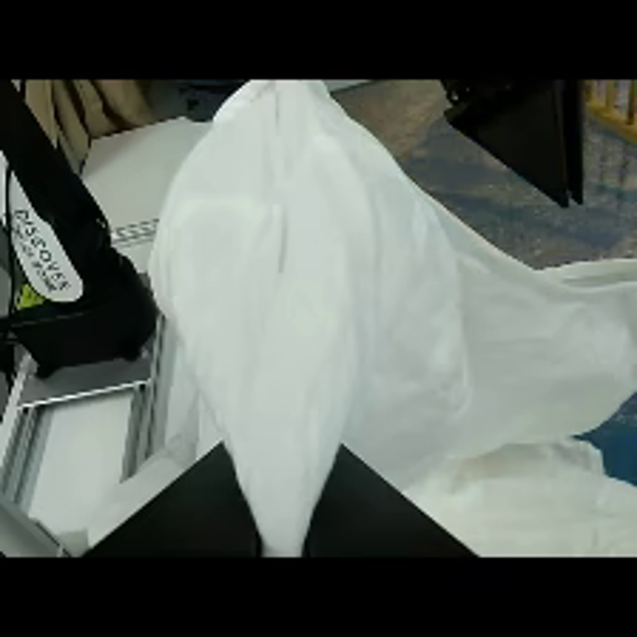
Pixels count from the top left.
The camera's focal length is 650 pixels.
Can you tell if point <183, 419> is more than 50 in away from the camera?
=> No
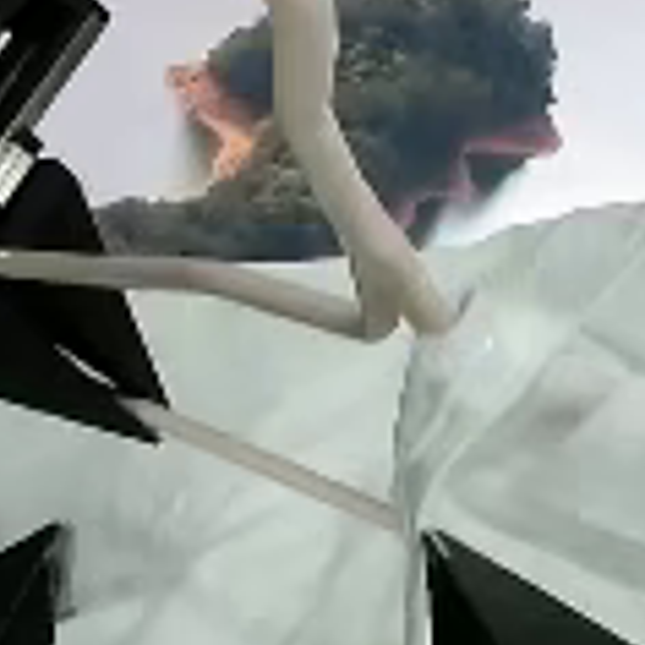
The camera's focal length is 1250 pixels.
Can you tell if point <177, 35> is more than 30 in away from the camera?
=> No
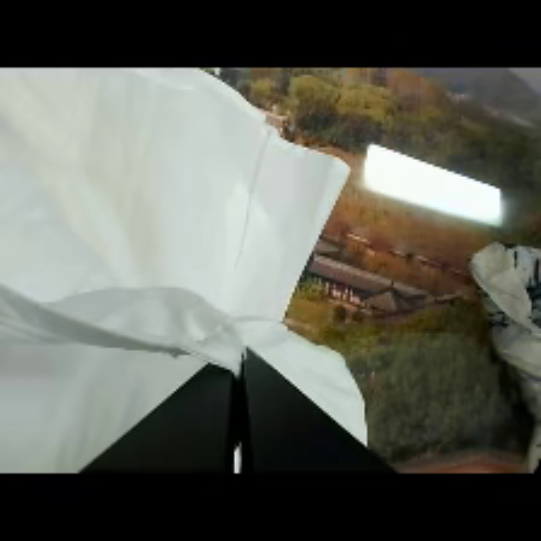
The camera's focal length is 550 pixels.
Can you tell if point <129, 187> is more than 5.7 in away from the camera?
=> Yes
